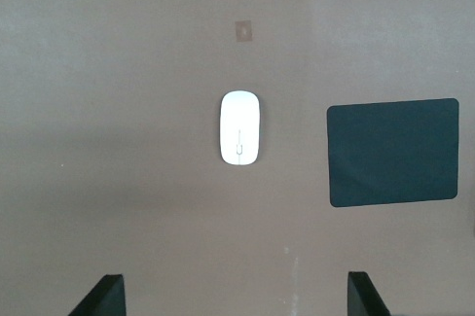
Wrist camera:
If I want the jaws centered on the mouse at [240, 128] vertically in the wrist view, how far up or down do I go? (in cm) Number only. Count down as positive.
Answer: -3.9
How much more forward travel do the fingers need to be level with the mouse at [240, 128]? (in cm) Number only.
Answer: 40.9
